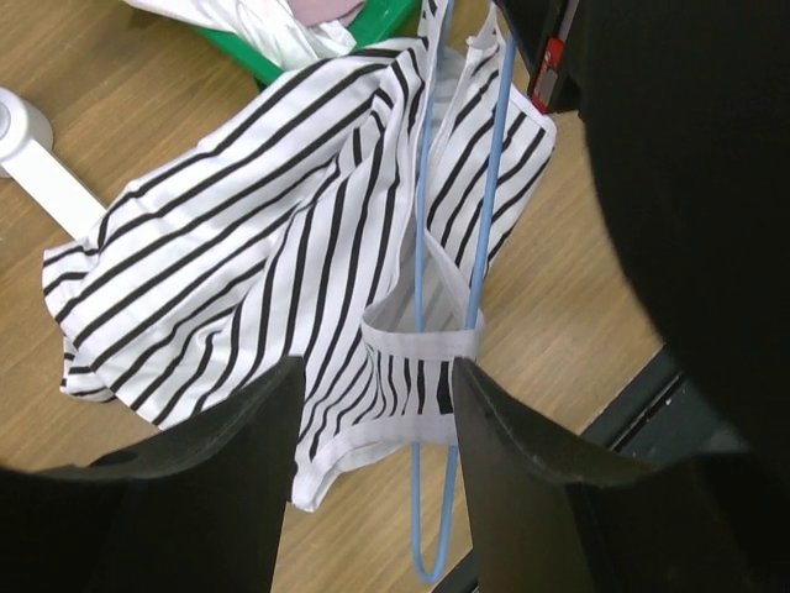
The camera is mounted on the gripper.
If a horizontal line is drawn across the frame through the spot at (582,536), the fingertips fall above it.
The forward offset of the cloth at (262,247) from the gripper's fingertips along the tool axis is 0.17 m.
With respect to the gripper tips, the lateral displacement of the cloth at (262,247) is 0.09 m left.
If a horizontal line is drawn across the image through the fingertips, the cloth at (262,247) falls above it.
